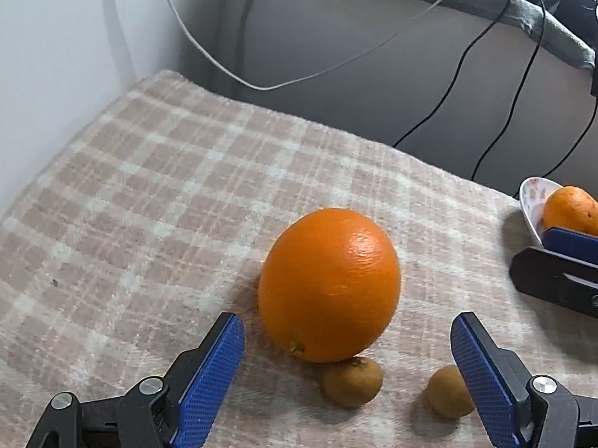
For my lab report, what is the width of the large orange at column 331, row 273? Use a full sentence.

A grasp on the large orange at column 331, row 273 requires a jaw opening of about 5.9 cm.

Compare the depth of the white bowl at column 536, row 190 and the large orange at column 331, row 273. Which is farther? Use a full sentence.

For the white bowl at column 536, row 190 versus the large orange at column 331, row 273, the deeper object is the white bowl.

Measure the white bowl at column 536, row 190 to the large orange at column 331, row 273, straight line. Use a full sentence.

The straight-line distance between the white bowl at column 536, row 190 and the large orange at column 331, row 273 is 27.5 cm.

